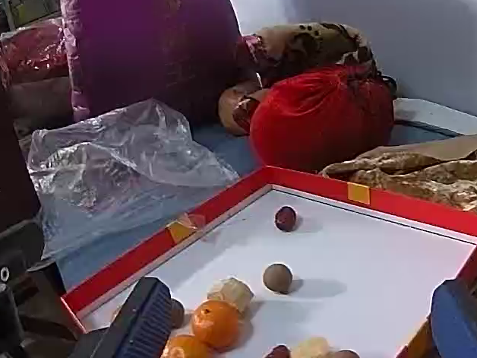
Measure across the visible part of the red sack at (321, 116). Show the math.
Real size ≈ 17.3 cm
Edges: (252, 141), (392, 92)
Size in the image = sqrt((392 - 252)^2 + (141 - 92)^2) = 148 px
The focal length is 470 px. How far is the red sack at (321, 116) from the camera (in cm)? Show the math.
Depth = focal length * real size / size in the image = 470 * 17.3 / 148 = 54.9 cm
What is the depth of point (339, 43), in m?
0.596
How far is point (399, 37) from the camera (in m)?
0.626
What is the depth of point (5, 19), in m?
1.121
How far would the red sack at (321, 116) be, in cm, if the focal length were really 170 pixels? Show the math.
Depth = focal length * real size / size in the image = 170 * 17.3 / 148 = 19.9 cm
